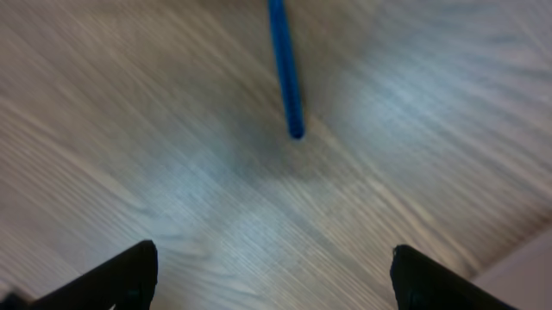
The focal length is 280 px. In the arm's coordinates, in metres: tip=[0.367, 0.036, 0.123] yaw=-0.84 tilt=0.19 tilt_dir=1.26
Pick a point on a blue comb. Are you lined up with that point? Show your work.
Blue comb: pixel (294, 119)
Going straight down, the gripper lands at: (292, 151)
Error right in the image ≈ 0.001 m
Error up in the image ≈ 0.026 m
Image right, in the arm's axes = (cos(yaw), sin(yaw)) = (cos(-0.84), sin(-0.84)) = (0.667, -0.745)
Image up, in the arm's axes = (-sin(yaw), cos(yaw)) = (0.745, 0.667)
Move = error right × image right + error up × image up = 0.001 × (0.667, -0.745) + 0.026 × (0.745, 0.667) = (0.020, 0.017) m
Target = tip + move = (0.367, 0.036) + (0.020, 0.017) = (0.387, 0.053) m
Distance to move = √(0.020² + 0.017²) = 0.026 m
Lined up (within 0.02 m)? 0.026 ≥ 0.02, so no
